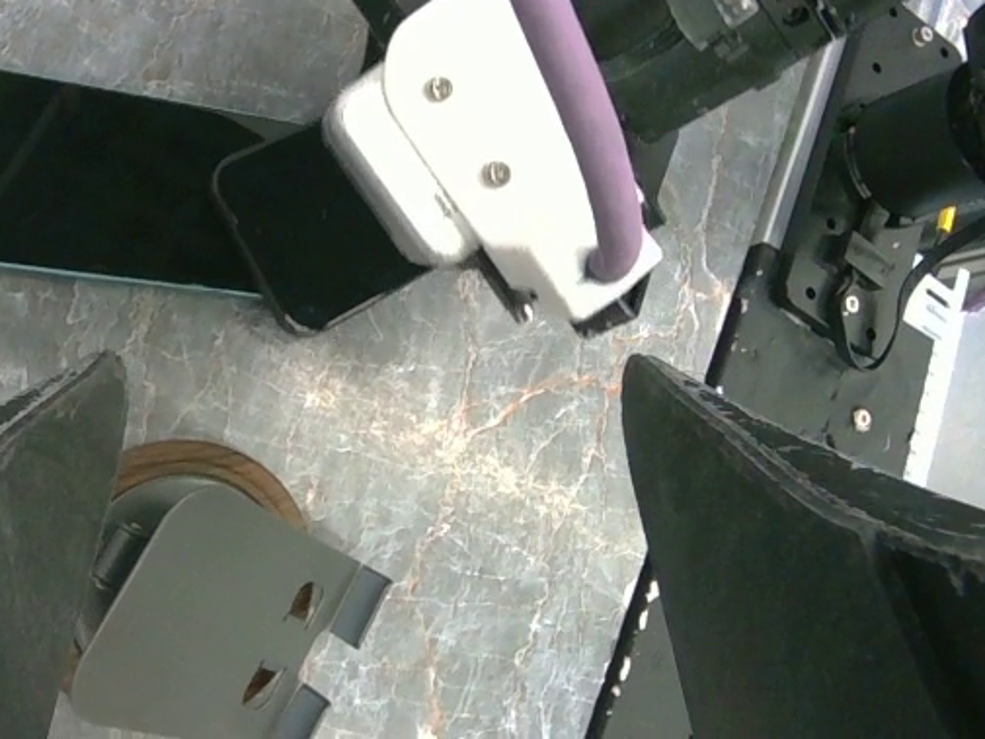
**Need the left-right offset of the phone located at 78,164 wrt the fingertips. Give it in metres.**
Close to 0.106 metres left.

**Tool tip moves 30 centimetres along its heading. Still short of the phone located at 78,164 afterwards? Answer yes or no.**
No.

